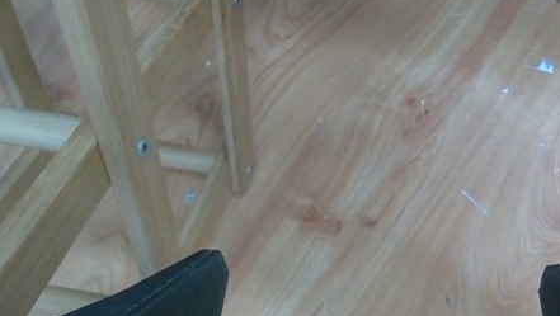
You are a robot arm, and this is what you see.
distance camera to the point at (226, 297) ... 13.6in
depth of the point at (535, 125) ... 12.4in
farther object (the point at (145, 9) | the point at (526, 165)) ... The point at (145, 9)
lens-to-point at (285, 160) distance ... 13.5in
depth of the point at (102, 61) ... 6.8in
